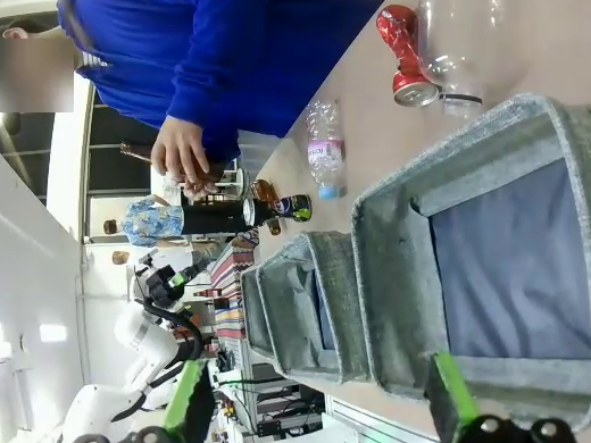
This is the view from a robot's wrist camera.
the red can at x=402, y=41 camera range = 434mm.
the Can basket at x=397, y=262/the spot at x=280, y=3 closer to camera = The Can basket at x=397, y=262.
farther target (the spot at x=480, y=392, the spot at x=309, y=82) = The spot at x=309, y=82.
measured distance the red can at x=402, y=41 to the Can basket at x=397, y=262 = 261mm.
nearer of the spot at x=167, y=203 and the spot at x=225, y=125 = The spot at x=225, y=125.
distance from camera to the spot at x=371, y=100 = 582mm.
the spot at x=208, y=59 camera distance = 642mm.
